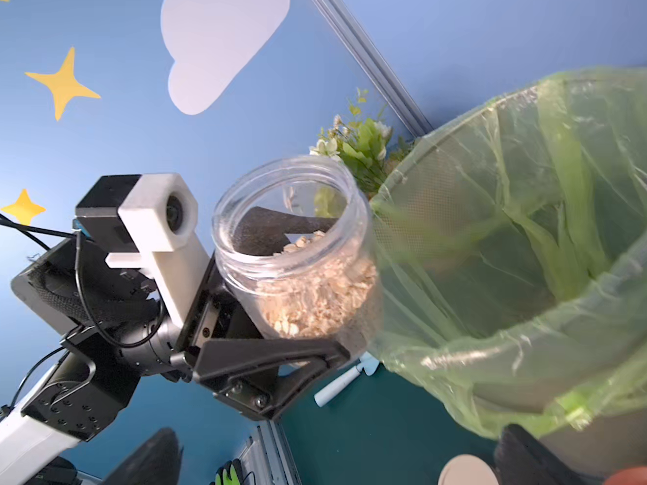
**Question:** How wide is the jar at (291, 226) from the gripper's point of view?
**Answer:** About 79mm.

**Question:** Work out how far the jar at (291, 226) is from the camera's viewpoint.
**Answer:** About 191mm.

